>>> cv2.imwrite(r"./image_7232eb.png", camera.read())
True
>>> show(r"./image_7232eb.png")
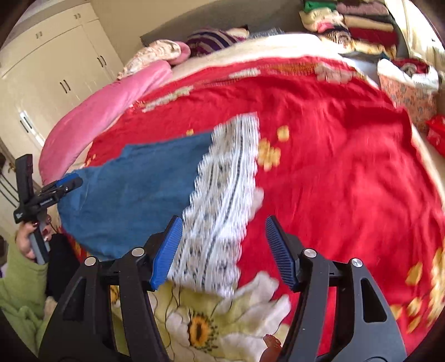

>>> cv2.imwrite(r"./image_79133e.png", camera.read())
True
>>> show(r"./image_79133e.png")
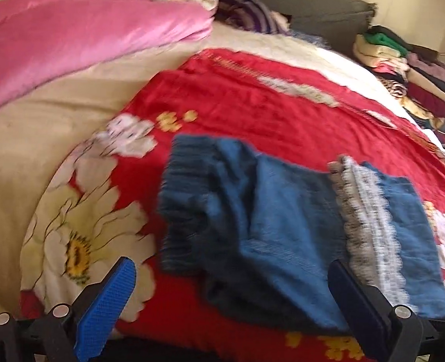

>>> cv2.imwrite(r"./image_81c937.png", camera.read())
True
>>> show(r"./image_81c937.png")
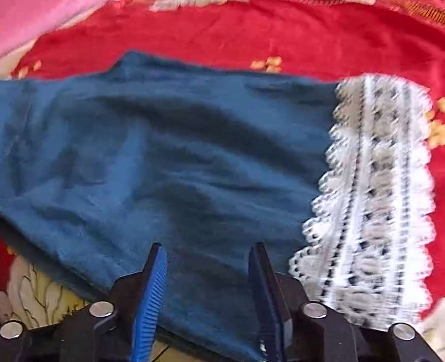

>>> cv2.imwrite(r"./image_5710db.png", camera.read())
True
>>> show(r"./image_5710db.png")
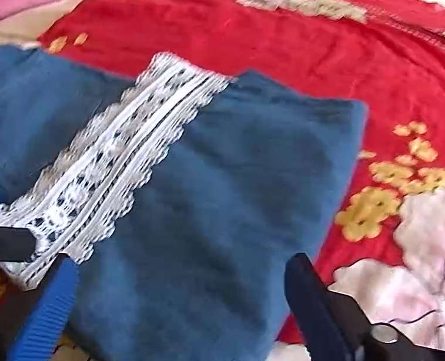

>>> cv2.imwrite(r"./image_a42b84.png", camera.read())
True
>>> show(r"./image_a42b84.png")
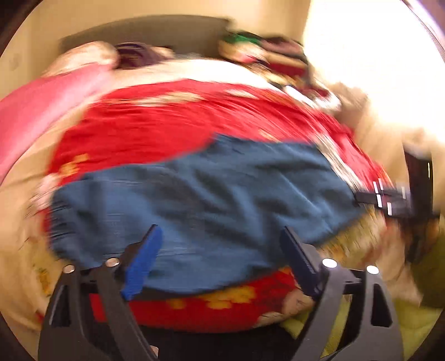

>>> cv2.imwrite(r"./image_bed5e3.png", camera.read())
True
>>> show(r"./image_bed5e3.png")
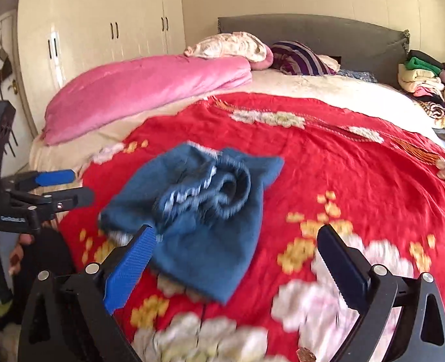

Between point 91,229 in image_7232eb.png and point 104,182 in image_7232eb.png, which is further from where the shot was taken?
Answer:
point 104,182 in image_7232eb.png
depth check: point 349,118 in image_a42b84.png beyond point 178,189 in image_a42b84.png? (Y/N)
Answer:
Y
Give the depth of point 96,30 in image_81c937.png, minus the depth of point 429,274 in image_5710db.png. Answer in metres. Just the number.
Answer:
0.270
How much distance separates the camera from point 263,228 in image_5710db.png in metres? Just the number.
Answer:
0.185
